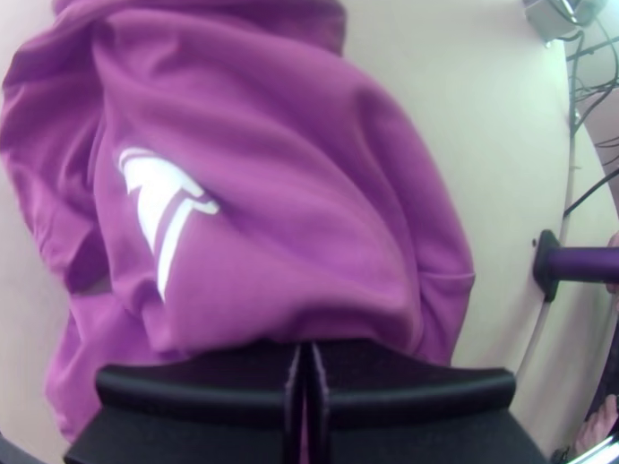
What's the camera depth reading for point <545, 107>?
About 8.8 inches
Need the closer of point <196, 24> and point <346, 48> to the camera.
Point <196, 24>
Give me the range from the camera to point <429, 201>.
About 5.5 inches
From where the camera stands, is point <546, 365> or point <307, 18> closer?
Point <307, 18>
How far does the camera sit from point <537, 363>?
About 8.0 inches
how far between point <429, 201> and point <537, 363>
About 8.3 inches
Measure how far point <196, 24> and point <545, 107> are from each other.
About 12.1 inches
